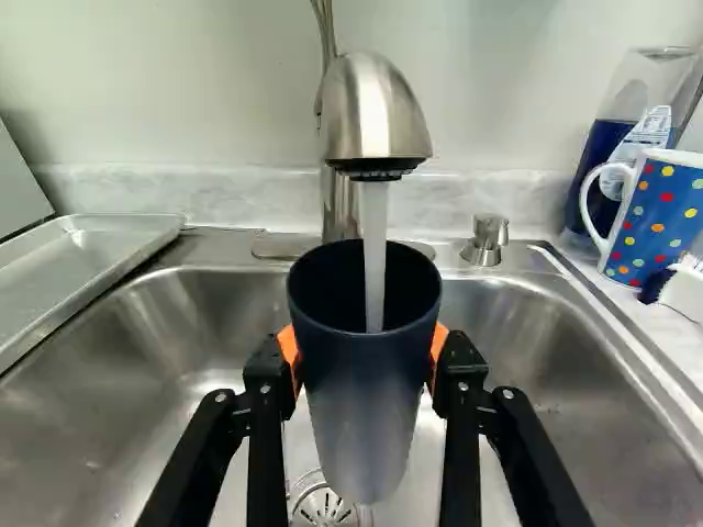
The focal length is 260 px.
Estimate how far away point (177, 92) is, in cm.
37.0
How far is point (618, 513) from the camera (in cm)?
21.1
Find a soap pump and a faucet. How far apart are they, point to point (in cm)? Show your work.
Soap pump: pixel (483, 239), depth ~ 34.4 cm
Faucet: pixel (376, 111), depth ~ 10.7 cm
Gap across the image ~ 15.6 cm
Depth gap = 34.4 - 10.7 = 23.7 cm
Straight-line distance = sqrt(gap across the image**2 + depth gap**2) = sqrt(15.6**2 + 23.7**2) = 28.4 cm
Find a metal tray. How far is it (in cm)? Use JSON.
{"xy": [81, 258], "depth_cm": 36.9}
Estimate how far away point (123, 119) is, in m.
0.392
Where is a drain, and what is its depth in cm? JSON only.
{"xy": [320, 507], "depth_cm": 31.7}
